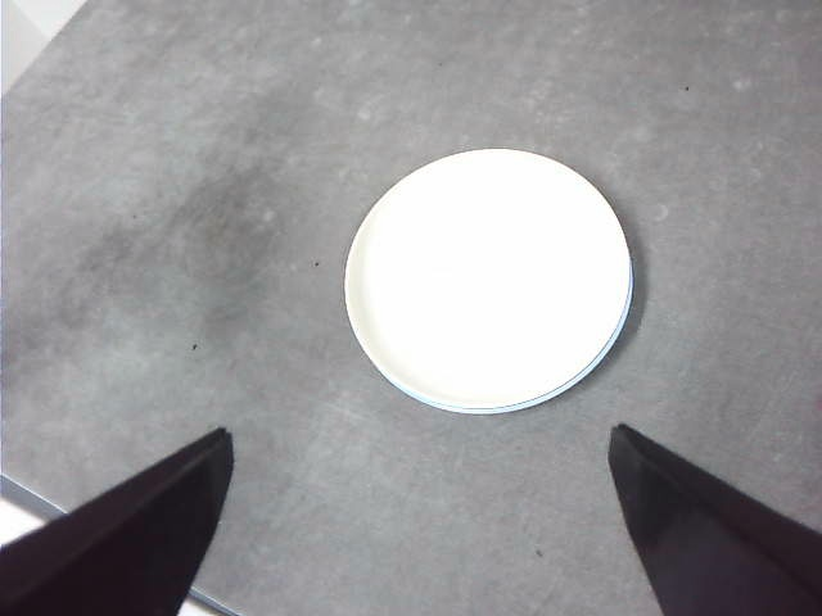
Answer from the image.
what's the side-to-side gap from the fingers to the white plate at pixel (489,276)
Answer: Around 5.3 centimeters to the right.
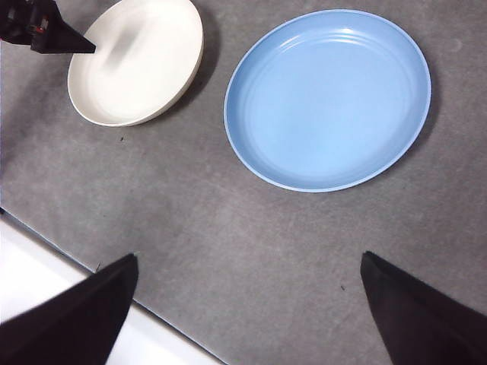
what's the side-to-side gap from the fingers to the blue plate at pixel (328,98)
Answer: Around 8.2 centimeters to the right.
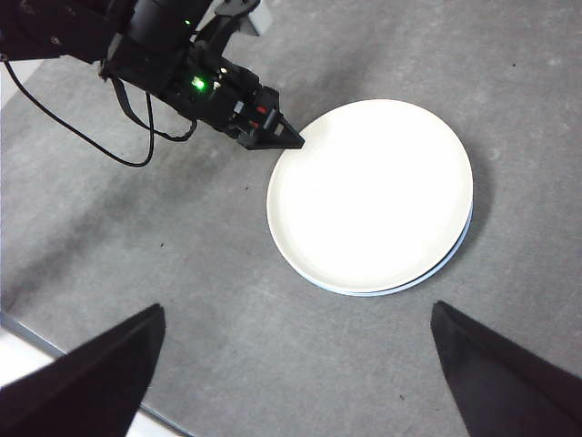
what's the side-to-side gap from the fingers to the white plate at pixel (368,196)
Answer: Around 7.4 centimeters to the right.
